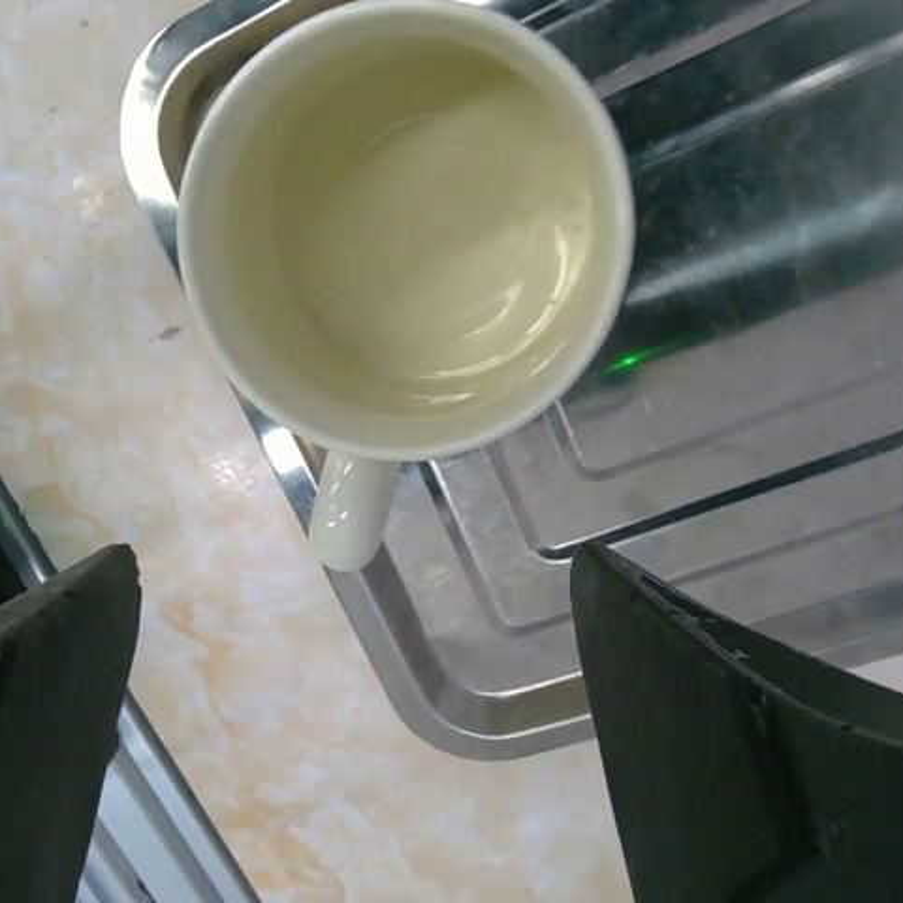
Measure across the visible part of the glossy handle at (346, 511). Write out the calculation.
True size ≈ 1.8 cm
Edge pixels: (314, 504), (385, 521)
Size in pixels = √((385 − 314)² + (521 − 504)²) = 73 px
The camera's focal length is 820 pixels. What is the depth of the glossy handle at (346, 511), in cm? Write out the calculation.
Distance = focal length × true size ÷ size in pixels = 820 × 1.8 ÷ 73 = 20.2 cm
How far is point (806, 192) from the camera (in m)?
0.223
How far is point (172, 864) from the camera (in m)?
0.334
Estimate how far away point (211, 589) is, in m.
0.293
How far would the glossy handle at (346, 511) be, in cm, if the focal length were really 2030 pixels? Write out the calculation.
Distance = focal length × true size ÷ size in pixels = 2030 × 1.8 ÷ 73 = 50.1 cm
